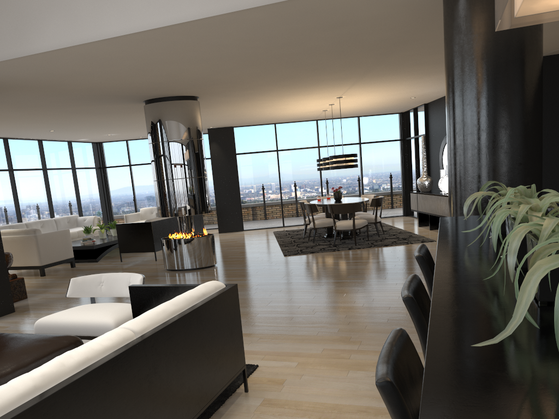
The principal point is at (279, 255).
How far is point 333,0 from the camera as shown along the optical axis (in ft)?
12.5

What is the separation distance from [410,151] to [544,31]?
281 inches

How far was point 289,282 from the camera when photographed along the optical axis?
21.0 feet

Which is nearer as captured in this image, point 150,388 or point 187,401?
point 150,388

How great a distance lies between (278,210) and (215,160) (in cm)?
212

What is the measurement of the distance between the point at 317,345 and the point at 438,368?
3204 millimetres

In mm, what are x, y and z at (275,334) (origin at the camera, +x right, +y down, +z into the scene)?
(-37, 712, 4368)

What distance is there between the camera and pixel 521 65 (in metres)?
3.66

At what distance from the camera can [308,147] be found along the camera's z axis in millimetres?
12721

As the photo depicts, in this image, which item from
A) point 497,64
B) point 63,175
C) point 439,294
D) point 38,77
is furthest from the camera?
point 63,175

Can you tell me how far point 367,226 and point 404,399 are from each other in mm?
8238

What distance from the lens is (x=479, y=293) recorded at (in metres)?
1.27

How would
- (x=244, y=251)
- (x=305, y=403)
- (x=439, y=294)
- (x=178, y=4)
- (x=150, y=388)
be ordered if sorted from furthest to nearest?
(x=244, y=251), (x=178, y=4), (x=305, y=403), (x=150, y=388), (x=439, y=294)

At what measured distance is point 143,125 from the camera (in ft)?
35.1

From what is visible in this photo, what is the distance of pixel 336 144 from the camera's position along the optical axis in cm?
1274

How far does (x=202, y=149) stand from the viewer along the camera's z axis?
25.3 feet

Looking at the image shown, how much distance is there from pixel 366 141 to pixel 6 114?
330 inches

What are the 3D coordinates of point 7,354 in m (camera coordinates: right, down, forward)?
(-1.68, 0.61, 2.97)

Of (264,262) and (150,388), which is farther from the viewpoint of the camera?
(264,262)

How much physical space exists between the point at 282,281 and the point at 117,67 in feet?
10.7

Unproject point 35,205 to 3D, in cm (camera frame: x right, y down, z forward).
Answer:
(-581, -120, 1148)

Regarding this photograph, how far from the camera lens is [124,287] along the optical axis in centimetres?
427

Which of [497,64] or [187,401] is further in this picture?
[497,64]
